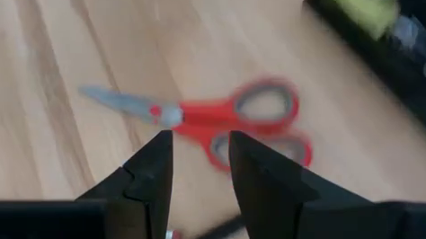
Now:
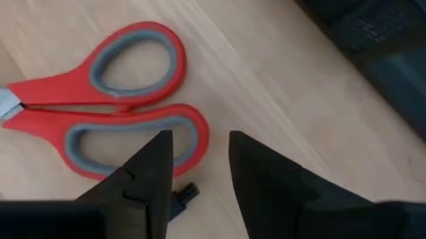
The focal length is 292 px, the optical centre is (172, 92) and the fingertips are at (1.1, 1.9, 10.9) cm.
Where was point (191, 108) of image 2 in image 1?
[300, 136]
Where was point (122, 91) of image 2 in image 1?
[254, 117]
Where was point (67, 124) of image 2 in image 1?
[214, 134]
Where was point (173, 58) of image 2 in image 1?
[289, 103]
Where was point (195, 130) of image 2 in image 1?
[304, 149]
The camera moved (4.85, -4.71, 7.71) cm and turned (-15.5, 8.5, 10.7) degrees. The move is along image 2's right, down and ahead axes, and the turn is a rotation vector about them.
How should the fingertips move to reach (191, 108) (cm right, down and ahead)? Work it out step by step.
Same point in image 1: (300, 136)
Lens distortion: small
Corrected for the turn = (300, 136) rotated by (15.5, -8.5, -10.7) degrees = (250, 37)
Parallax in y = 37 - 108 = -71 px
Pixels from centre = 37 - 92 = -55 px
Depth = (focal length · move down - pixels from centre · move ahead) / parallax = (292 · (-4.71) - (-55) · 7.71) / (-71) = (-1375.32 - (-424.05)) / (-71) = -951.27 / (-71) = 13.4 cm
Right of the camera = (x - centre x) · depth / focal length = (191 - 172) · 13.4 / 292 = 0.9 cm
Down from the camera = (y - centre y) · depth / focal length = (108 - 92) · 13.4 / 292 = 0.7 cm
From the fingertips = (right, down, depth) - fingertips = (0.9, 0.7, 13.4) - (1.1, 1.9, 10.9) = (-0.2, -1.2, 2.5) cm
Is that point where the fingertips would close? no
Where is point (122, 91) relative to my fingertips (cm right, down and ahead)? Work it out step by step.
Same point in image 1: (254, 117)
Lens distortion: small
Corrected for the turn = (254, 117) rotated by (15.5, -8.5, -10.7) degrees = (206, 26)
Parallax in x = 206 - 122 = 84 px
Pixels from centre = 206 - 172 = 34 px
Depth = (focal length · move right - pixels from centre · move ahead) / parallax = (292 · 4.85 - 34 · 7.71) / 84 = (1416.2 - 262.14) / 84 = 1154.06 / 84 = 13.7 cm
Right of the camera = (x - centre x) · depth / focal length = (122 - 172) · 13.7 / 292 = -2.3 cm
Down from the camera = (y - centre y) · depth / focal length = (91 - 92) · 13.7 / 292 = 0.0 cm
From the fingertips = (right, down, depth) - fingertips = (-2.3, 0.0, 13.7) - (1.1, 1.9, 10.9) = (-3.4, -1.9, 2.8) cm
Is that point where the fingertips would close? no
